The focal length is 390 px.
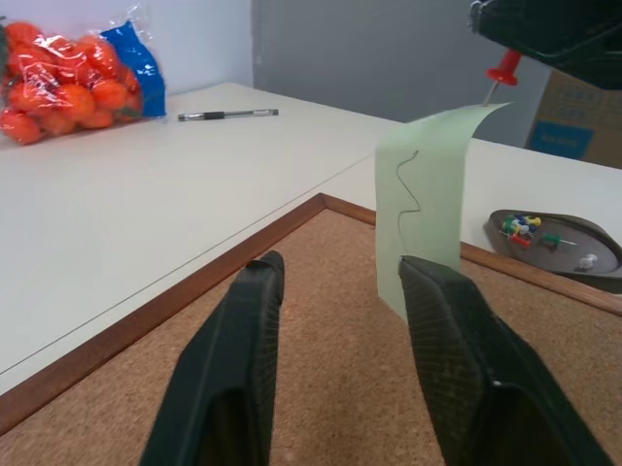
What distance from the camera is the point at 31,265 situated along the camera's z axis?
25.4 centimetres

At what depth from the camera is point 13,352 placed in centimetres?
19.5

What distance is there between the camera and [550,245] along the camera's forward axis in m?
0.29

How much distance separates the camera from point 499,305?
0.23 metres

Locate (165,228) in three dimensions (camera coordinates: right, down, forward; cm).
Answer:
(-11.5, -0.6, 30.1)

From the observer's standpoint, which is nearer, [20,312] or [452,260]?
[452,260]

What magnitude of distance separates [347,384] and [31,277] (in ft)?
0.70

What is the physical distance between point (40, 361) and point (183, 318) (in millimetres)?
71

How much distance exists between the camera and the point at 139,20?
52.0 centimetres

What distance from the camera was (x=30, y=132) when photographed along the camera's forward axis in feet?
1.41

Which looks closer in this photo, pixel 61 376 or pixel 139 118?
pixel 61 376

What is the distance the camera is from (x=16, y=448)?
0.482 ft

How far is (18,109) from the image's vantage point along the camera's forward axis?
415mm

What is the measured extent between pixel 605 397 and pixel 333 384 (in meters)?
0.13

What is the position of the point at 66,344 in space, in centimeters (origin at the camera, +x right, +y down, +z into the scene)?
(-12.9, 5.7, 20.0)

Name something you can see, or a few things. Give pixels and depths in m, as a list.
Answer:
- pale green paper note (425,199): 0.119 m
- dark brown tray (556,254): 0.281 m
- red-headed pushpin (502,73): 0.094 m

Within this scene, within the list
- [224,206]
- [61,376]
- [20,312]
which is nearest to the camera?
[61,376]

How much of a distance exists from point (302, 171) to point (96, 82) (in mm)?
291
